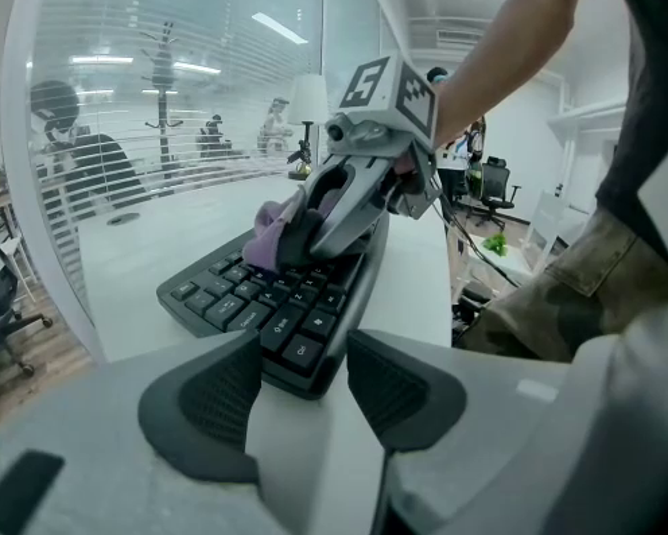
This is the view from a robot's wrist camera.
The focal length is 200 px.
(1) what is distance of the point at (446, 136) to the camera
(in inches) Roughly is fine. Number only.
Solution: 7
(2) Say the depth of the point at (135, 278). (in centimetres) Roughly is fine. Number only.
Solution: 16
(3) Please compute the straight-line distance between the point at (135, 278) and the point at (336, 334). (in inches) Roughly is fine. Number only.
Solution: 8
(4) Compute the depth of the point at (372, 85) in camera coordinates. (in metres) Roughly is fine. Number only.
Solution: 0.13
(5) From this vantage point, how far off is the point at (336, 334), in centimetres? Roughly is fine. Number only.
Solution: 13
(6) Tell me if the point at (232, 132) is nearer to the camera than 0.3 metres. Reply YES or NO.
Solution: NO
